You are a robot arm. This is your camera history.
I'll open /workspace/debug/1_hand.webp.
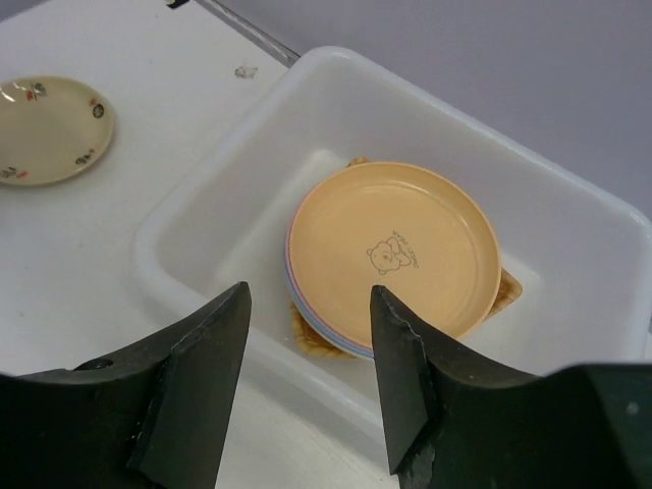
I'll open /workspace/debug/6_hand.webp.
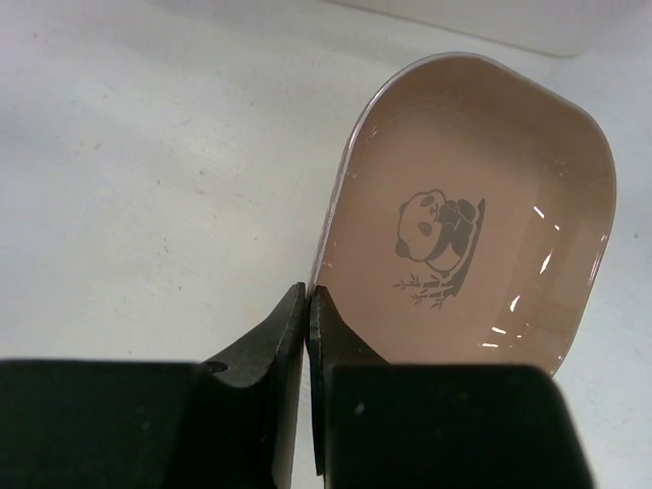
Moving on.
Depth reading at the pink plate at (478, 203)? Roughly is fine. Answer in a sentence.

The pink plate at (478, 203) appears at a camera distance of 7 inches.

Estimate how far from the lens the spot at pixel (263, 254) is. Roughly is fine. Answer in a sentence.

Seen from the camera, the spot at pixel (263, 254) lies at a depth of 12 inches.

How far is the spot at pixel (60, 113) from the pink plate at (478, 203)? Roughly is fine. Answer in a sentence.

The actual distance between the spot at pixel (60, 113) and the pink plate at (478, 203) is close to 14 inches.

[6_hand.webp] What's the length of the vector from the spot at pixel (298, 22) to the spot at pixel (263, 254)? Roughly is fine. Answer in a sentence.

The segment joining the spot at pixel (298, 22) and the spot at pixel (263, 254) has a length of 8 inches.

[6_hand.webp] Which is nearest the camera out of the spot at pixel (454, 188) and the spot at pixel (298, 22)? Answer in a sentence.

Looking at the spot at pixel (454, 188) and the spot at pixel (298, 22), what sits nearer the lens is the spot at pixel (454, 188).

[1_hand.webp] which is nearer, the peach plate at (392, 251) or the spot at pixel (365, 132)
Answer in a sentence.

Looking at the peach plate at (392, 251) and the spot at pixel (365, 132), what sits nearer the lens is the peach plate at (392, 251).

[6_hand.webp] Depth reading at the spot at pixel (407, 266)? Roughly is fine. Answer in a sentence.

The range from the camera to the spot at pixel (407, 266) is 7 inches.

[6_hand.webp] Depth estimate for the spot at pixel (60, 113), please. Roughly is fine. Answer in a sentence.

The range from the camera to the spot at pixel (60, 113) is 14 inches.

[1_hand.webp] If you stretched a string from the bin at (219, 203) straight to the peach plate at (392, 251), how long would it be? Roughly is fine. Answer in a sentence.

A string stretched from the bin at (219, 203) to the peach plate at (392, 251) would measure 7 inches.

